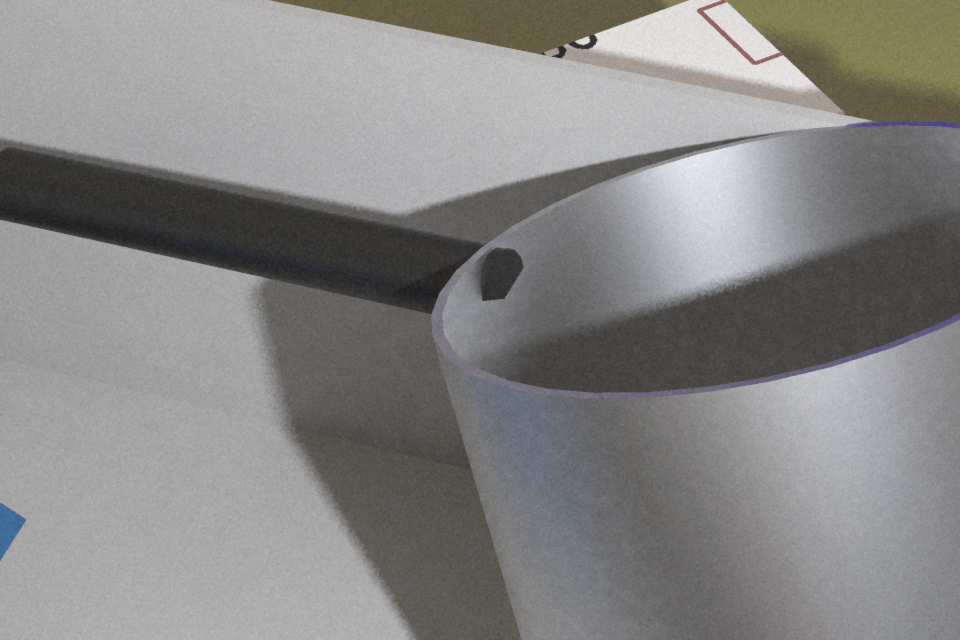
Q1. How far is point (476, 570) from where the picture was taken? (Unit: millimetres) Tell me briefly.
A1. Around 1015mm.

Q2. what depth is point (207, 517) at
(Unit: millimetres) Tell me briefly.
A2. Roughly 1034mm from the viewpoint.

Q3. What's the distance from my viewpoint to point (215, 470)? (Unit: millimetres) Tell me briefly.
A3. Maybe 1049mm.

Q4. Which has the lower depth value, point (341, 635) or point (657, 456)? Tell me briefly.
A4. It looks like point (657, 456) is nearer.

Q5. Ranking point (905, 116) and point (130, 146) by distance from the camera, which comes out farther? Tell me briefly.
A5. Point (905, 116), I'd say.

Q6. Judging from the image, how far is point (130, 146) from point (476, 570)? (Unit: millimetres) Tell me briefly.
A6. Looks like 168mm.

